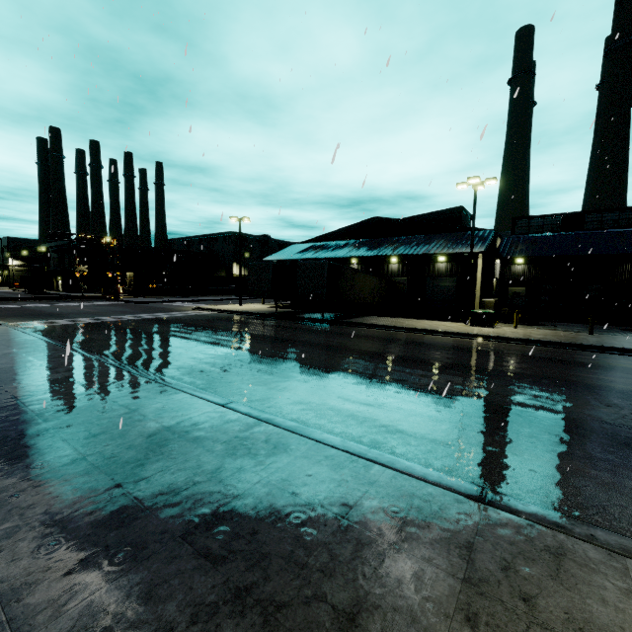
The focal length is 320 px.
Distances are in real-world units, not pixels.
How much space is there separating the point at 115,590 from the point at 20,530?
5.00ft

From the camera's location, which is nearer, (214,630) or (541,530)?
(214,630)

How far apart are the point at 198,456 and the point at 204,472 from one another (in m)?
0.46

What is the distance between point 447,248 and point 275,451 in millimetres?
26164

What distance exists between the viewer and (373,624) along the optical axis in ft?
8.13

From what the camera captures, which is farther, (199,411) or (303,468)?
(199,411)

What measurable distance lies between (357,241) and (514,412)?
102 feet

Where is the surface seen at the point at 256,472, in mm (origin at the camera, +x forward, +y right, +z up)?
(4438, -839, -2198)

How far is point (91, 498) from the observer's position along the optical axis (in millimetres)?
3850

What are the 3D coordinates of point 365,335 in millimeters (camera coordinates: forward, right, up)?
(18562, 2929, -1131)

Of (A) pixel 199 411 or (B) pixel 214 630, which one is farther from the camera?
(A) pixel 199 411

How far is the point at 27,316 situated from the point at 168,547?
98.6 ft

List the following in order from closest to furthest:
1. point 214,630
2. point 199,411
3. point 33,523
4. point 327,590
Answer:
point 214,630
point 327,590
point 33,523
point 199,411

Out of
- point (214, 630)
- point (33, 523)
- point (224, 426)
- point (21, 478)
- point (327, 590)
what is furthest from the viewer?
point (224, 426)

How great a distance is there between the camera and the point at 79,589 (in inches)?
107

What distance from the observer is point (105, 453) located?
484 centimetres

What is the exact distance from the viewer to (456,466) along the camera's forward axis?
203 inches

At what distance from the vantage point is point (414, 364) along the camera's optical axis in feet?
38.7

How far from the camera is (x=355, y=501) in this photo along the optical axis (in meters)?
3.89

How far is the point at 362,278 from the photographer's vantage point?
2617 centimetres

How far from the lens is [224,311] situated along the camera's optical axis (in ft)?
101

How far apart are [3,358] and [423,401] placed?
13.3 m

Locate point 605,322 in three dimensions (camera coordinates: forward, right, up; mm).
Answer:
(25828, 23689, -525)
